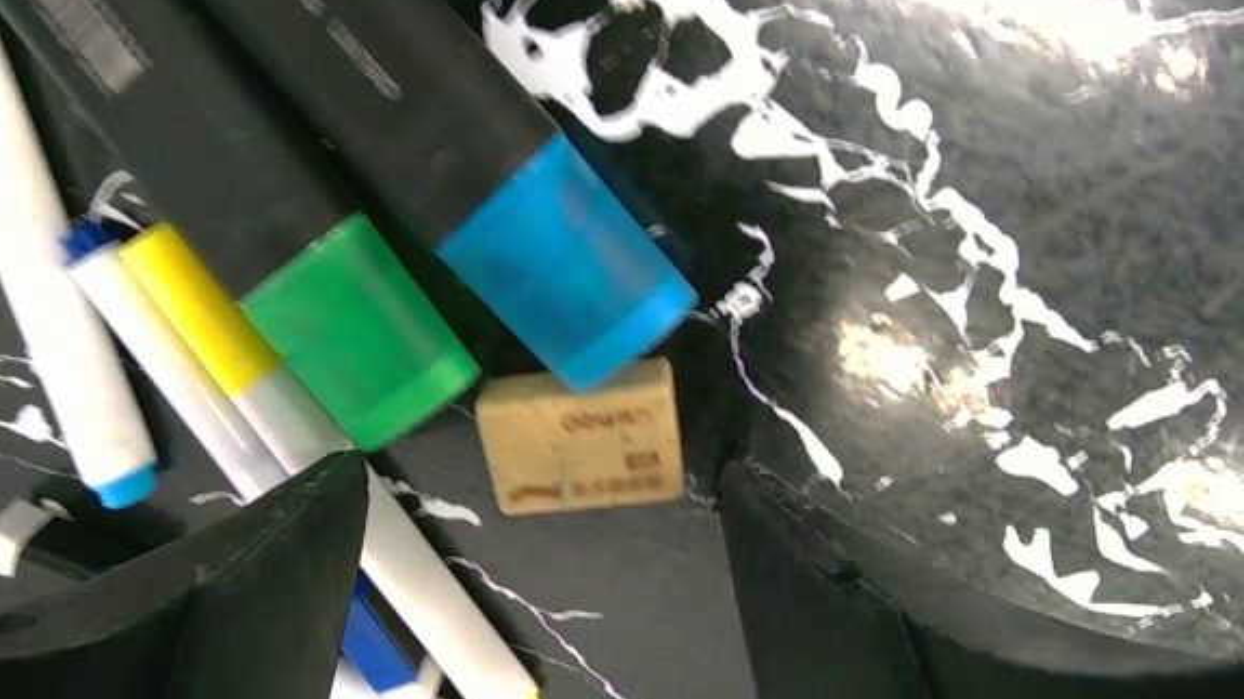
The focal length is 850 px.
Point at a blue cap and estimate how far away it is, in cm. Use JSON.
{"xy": [563, 278], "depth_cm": 12.5}
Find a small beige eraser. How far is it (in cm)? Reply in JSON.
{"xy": [578, 446], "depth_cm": 14.1}
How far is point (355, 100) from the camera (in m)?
0.120
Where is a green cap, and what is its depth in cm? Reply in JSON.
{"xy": [362, 327], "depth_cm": 13.5}
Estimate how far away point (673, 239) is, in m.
0.137
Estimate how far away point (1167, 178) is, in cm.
12.5
